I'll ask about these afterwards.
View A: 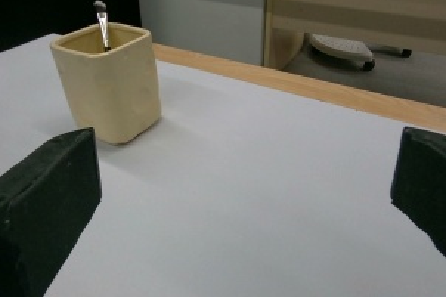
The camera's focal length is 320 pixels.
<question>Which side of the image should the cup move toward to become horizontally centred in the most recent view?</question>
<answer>right</answer>
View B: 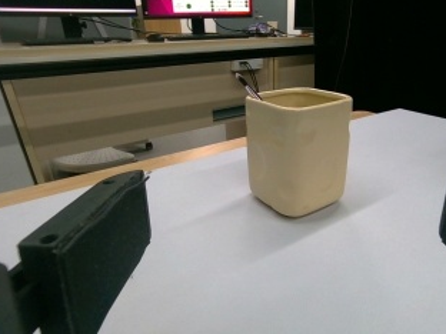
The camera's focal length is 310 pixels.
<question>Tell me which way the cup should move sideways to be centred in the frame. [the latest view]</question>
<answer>left</answer>
